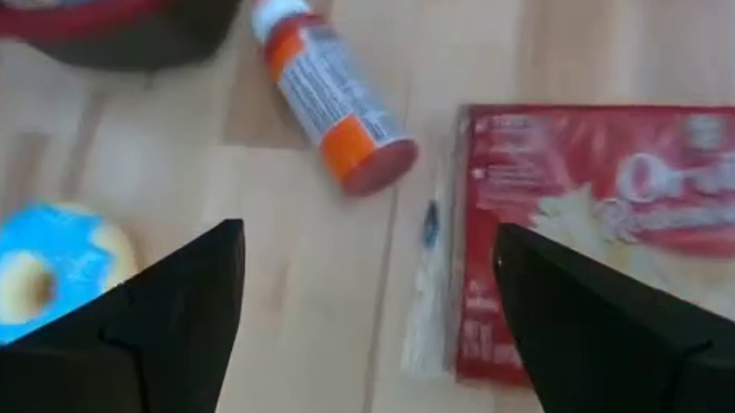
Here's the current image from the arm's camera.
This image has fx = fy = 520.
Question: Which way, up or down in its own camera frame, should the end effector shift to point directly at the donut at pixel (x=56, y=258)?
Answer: Head down to aim at the donut at pixel (x=56, y=258).

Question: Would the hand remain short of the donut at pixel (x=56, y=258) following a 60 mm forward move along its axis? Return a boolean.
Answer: true

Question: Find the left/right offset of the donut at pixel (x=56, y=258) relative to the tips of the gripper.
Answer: About 128 mm to the left.

